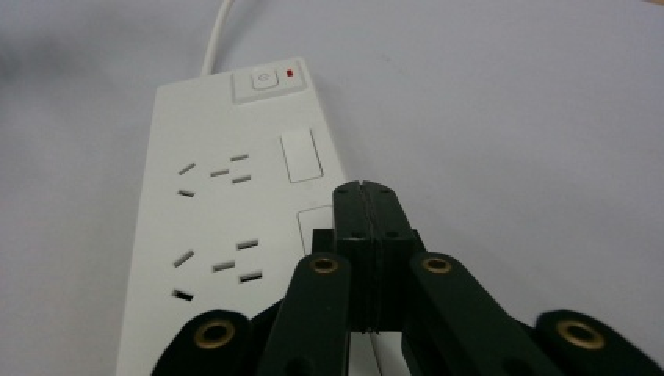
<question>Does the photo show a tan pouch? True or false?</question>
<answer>false</answer>
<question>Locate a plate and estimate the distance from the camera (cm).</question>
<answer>I don't see a plate.</answer>
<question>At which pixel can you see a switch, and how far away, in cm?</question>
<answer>x=263, y=80, 17.6 centimeters</answer>
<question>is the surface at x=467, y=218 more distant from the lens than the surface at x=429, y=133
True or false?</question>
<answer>false</answer>
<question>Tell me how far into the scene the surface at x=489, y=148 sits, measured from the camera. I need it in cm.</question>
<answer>It's roughly 17.1 centimeters from the lens.</answer>
